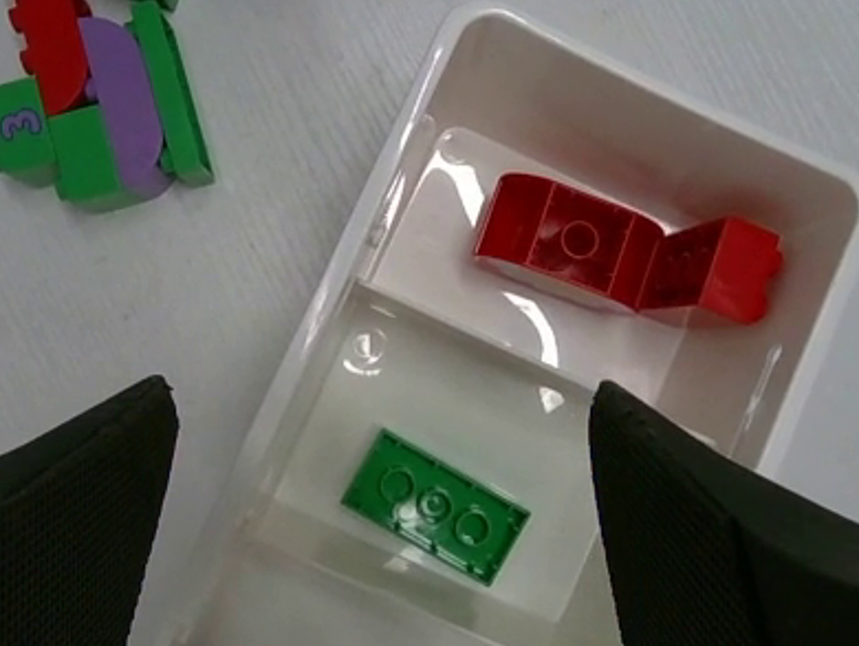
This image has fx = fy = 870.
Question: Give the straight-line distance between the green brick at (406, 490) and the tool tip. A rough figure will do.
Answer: about 18 centimeters

